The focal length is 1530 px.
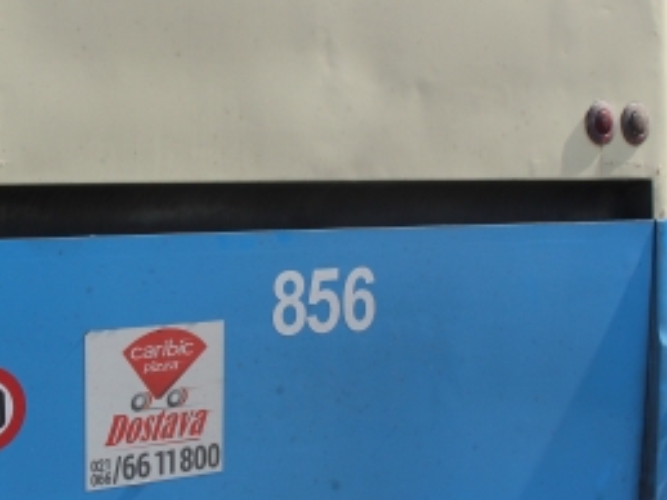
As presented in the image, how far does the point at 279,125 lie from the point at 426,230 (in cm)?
51

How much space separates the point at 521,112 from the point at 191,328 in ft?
3.57

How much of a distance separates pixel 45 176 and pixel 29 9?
13.4 inches

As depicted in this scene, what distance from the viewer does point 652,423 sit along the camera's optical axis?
4.19 metres

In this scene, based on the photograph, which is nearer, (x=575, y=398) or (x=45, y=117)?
(x=45, y=117)

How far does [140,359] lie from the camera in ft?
10.8

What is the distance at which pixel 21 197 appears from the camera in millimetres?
3124

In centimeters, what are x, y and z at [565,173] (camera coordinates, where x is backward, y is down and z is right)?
(-399, -20, 60)

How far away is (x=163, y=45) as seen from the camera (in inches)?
129

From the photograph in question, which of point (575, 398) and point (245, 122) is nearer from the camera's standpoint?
point (245, 122)

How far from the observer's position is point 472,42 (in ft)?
12.4

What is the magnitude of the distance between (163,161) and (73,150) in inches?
8.6

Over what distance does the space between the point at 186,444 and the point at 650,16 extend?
69.5 inches

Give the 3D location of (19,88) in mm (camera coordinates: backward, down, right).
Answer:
(-3065, -324, -633)

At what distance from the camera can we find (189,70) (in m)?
3.31

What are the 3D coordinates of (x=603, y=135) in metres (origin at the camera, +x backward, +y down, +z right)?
(-4.07, -0.30, 0.72)

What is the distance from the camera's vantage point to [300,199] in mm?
3550

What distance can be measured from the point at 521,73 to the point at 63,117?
4.25 feet

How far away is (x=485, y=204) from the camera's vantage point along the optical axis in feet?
12.7

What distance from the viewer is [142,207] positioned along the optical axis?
330cm
